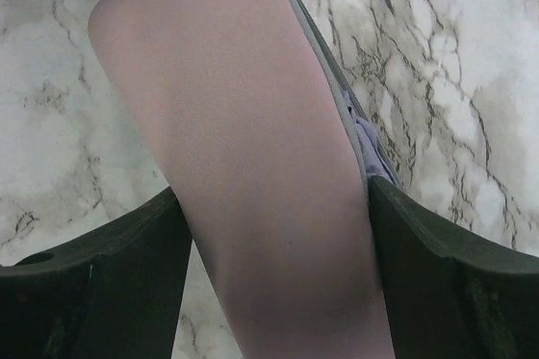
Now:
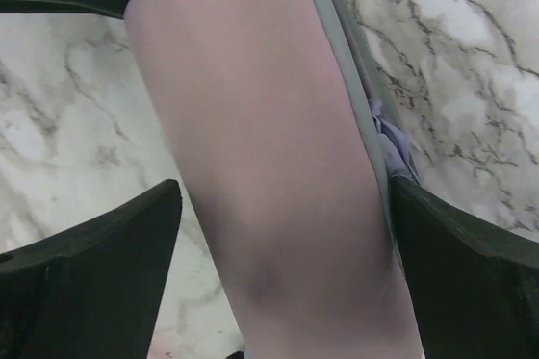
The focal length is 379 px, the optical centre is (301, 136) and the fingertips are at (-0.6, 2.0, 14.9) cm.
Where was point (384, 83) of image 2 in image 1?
[382, 141]
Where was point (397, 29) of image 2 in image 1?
[409, 101]
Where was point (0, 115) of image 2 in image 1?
out of view
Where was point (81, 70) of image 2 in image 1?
out of view
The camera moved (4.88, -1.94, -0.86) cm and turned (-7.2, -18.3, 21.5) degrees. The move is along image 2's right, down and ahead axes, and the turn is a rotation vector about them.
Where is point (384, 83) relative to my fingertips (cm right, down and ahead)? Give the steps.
Same point in image 1: (382, 141)
Lens distortion: small
Corrected for the turn = (382, 141) rotated by (7.2, 18.3, -21.5) degrees = (508, 32)
Shift in x = 508 - 384 = 124 px
Pixels from centre = 508 - 301 = 207 px
Depth = (focal length * move right - pixels from centre * move ahead) / shift = (379 * 4.88 - 207 * (-0.86)) / 124 = (1849.52 - (-178.02)) / 124 = 2027.54 / 124 = 16.4 cm
Right of the camera = (x - centre x) * depth / focal length = (384 - 301) * 16.4 / 379 = 3.6 cm
Down from the camera = (y - centre y) * depth / focal length = (83 - 136) * 16.4 / 379 = -2.3 cm
Offset = (right, down, depth) - fingertips = (3.6, -2.3, 16.4) - (-0.6, 2.0, 14.9) = (4.2, -4.3, 1.5) cm
Would closing now pinch that exact spot? no
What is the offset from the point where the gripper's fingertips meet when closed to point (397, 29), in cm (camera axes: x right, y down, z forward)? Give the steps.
Same point in image 1: (409, 101)
Lens distortion: small
Corrected for the turn = (409, 101) rotated by (7.2, 18.3, -21.5) degrees = (525, -26)
Shift in x = 525 - 397 = 128 px
Pixels from centre = 525 - 301 = 224 px
Depth = (focal length * move right - pixels from centre * move ahead) / shift = (379 * 4.88 - 224 * (-0.86)) / 128 = (1849.52 - (-192.64)) / 128 = 2042.16 / 128 = 16.0 cm
Right of the camera = (x - centre x) * depth / focal length = (397 - 301) * 16.0 / 379 = 4.1 cm
Down from the camera = (y - centre y) * depth / focal length = (29 - 136) * 16.0 / 379 = -4.5 cm
Offset = (right, down, depth) - fingertips = (4.1, -4.5, 16.0) - (-0.6, 2.0, 14.9) = (4.7, -6.5, 1.1) cm
Would closing now pinch that exact spot? no
